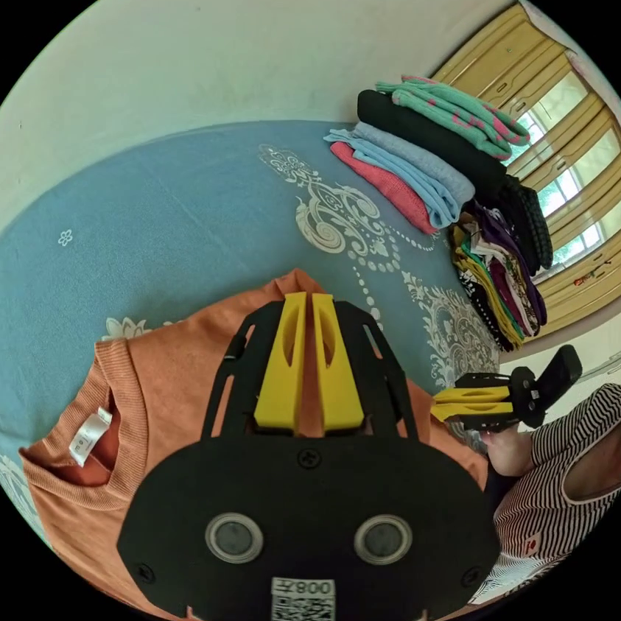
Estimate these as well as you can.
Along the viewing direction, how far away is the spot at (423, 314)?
0.522 metres.

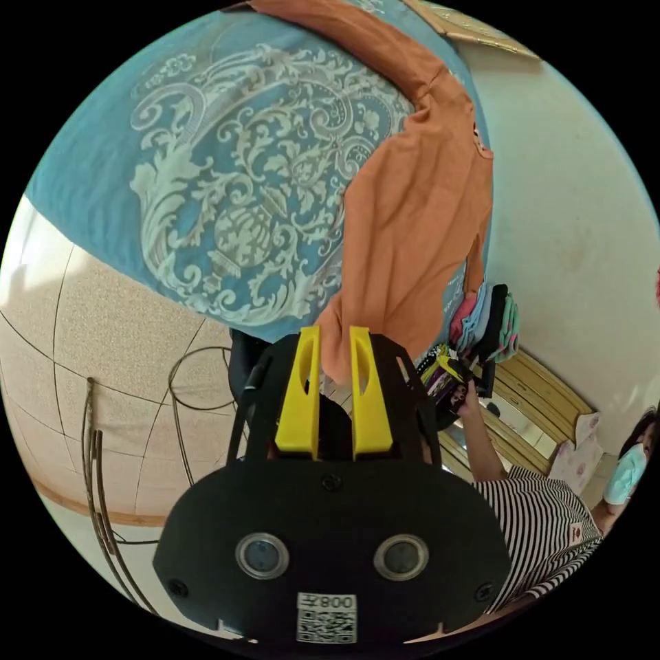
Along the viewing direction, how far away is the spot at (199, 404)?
1.233 metres.

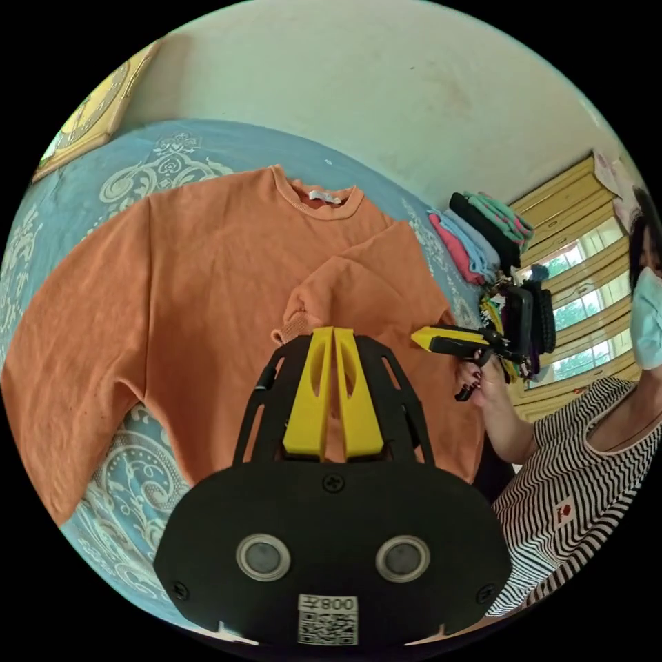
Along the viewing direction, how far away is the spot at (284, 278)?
0.294 metres.

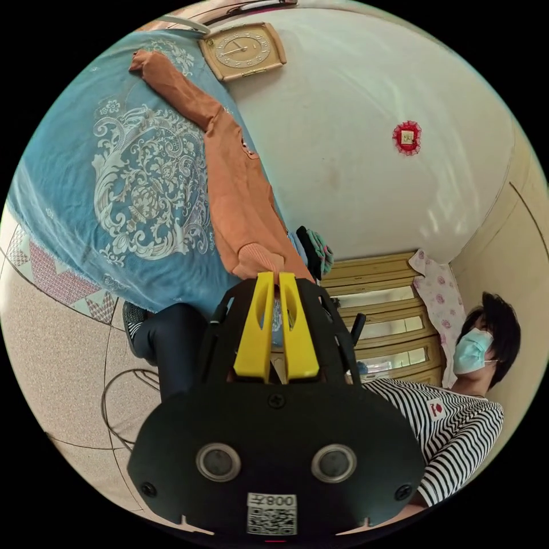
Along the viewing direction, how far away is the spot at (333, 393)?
0.049 metres.

